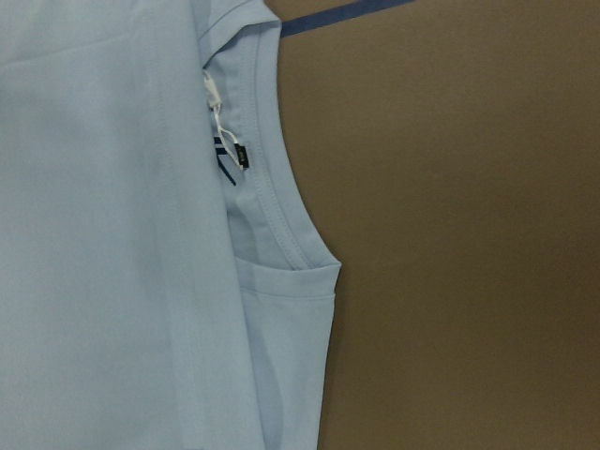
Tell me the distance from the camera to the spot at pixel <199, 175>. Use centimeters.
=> 27.7
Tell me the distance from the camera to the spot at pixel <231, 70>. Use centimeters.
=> 28.2
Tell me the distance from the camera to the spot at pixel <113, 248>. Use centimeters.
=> 29.1
